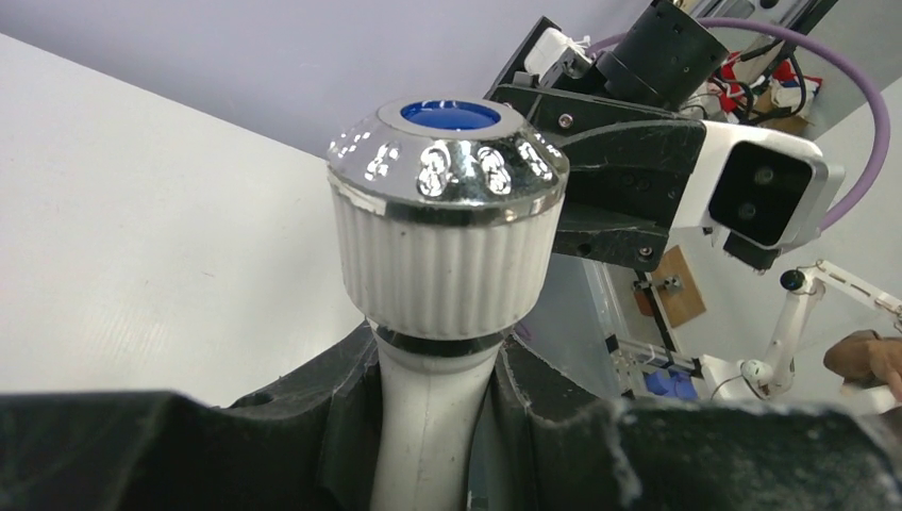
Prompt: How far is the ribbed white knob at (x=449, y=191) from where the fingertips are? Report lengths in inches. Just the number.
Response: 3.5

